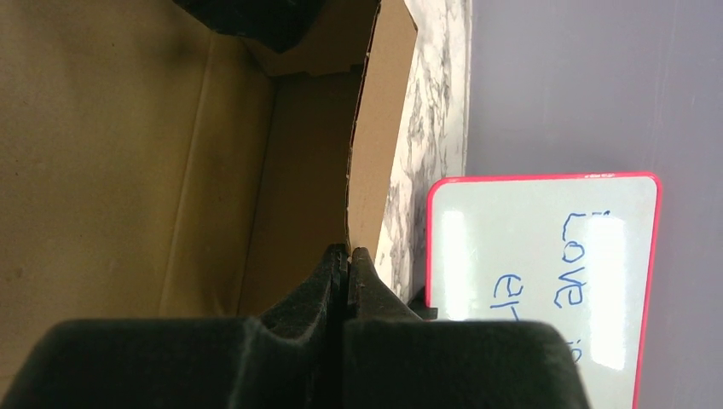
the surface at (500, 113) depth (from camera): 551mm
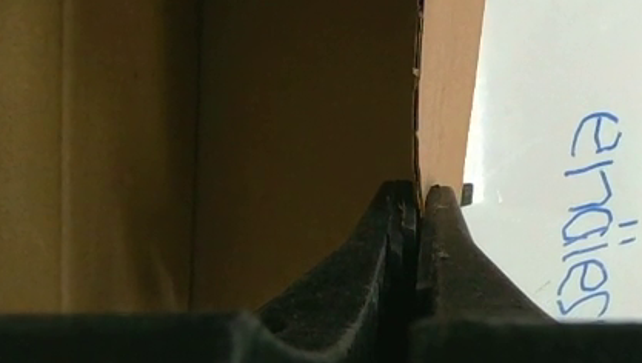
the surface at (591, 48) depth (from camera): 376mm
